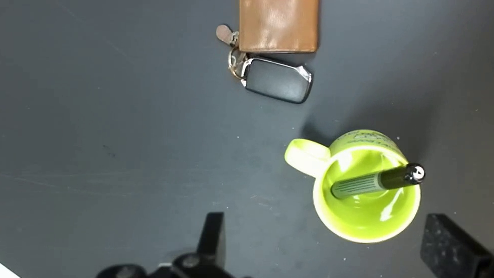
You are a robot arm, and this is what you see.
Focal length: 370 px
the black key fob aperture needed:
1.4 inches
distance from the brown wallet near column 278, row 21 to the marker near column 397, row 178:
7.4 inches
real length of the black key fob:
2.9 inches
